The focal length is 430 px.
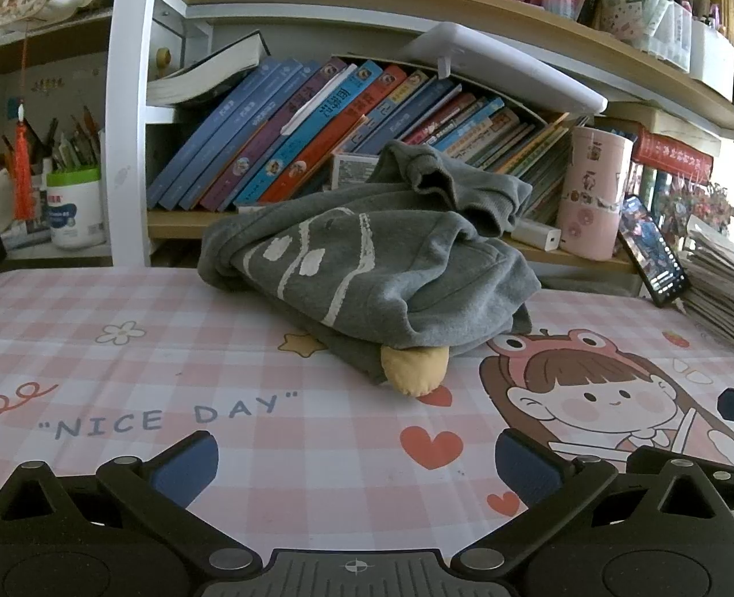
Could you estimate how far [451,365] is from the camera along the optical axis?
0.955 ft

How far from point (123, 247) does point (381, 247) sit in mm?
282

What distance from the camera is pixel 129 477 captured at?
7.7 centimetres

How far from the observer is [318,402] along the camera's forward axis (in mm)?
239

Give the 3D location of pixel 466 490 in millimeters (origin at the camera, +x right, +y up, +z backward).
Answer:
(48, -90, -185)

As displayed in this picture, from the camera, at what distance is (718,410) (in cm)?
26.0

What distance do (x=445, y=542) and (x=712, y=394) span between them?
0.306 m

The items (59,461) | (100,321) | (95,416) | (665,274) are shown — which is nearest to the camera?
(59,461)

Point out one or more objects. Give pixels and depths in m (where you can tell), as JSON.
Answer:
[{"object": "pink checked desk mat", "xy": [128, 370], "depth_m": 0.242}, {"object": "grey sweatshirt", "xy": [375, 267]}]

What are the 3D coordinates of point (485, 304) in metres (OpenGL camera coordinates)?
(0.081, -0.003, -0.285)

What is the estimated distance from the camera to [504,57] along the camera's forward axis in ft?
1.177

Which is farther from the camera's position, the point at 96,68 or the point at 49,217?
the point at 96,68

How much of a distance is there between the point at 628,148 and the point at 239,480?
1.755ft

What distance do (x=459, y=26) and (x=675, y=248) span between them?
476mm

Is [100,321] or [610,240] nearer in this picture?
[100,321]

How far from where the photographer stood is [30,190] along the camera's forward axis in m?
0.378

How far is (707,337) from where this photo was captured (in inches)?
16.03

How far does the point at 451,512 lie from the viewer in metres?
0.172
